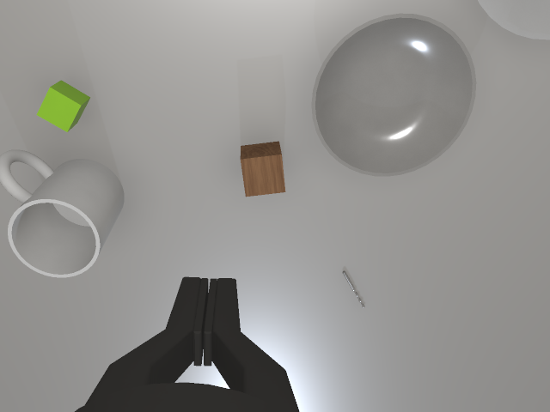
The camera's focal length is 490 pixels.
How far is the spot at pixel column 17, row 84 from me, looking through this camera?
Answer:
15.7 in.
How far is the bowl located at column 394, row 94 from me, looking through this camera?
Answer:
16.4 in.
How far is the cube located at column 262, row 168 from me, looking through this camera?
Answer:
16.0 in.
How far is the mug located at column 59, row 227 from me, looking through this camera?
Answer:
17.1 in.
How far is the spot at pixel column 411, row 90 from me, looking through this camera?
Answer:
16.4 in.
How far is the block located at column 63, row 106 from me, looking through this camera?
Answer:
15.1 in.
